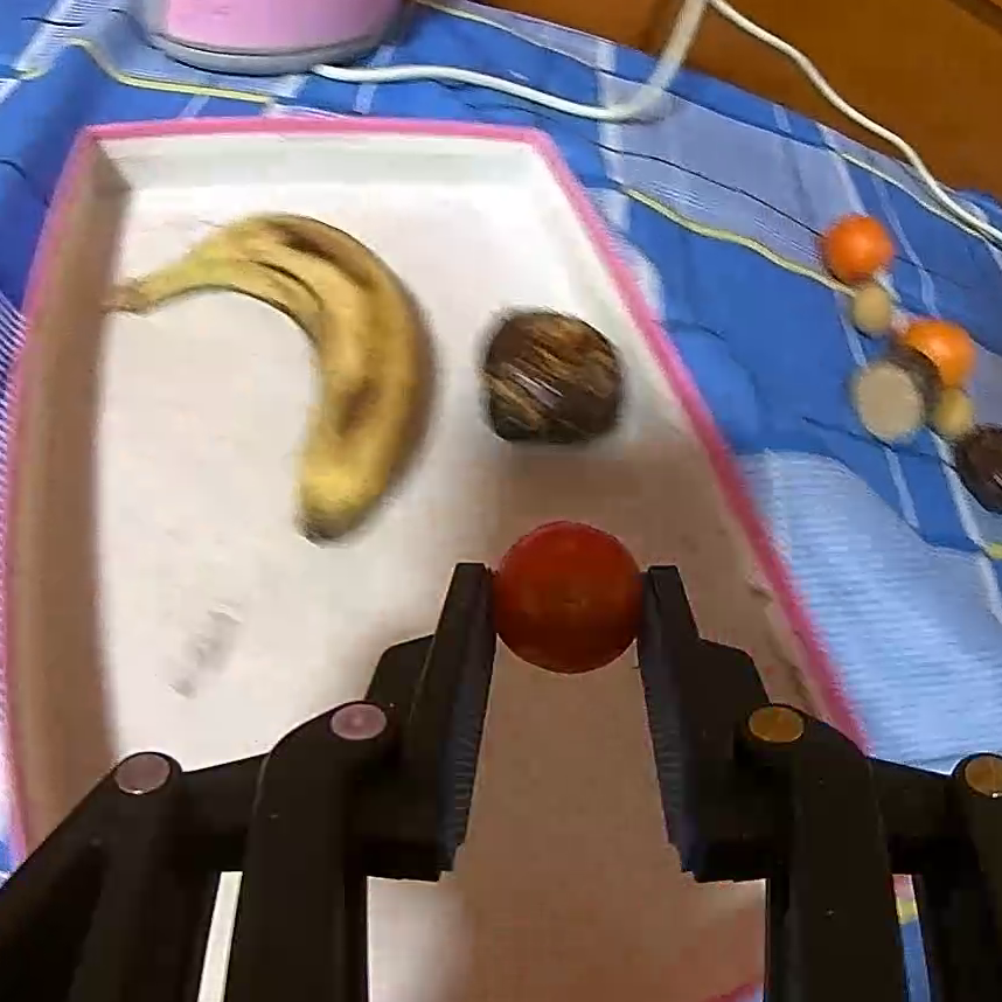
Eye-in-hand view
depth reading for the dark brown fruit located at 551,369 (inches) = 8
camera range to the banana located at 298,264 (inches) = 8
the pink-edged tray depth (from camera) (inches) = 6
depth of the red tomato located at 564,596 (inches) = 4
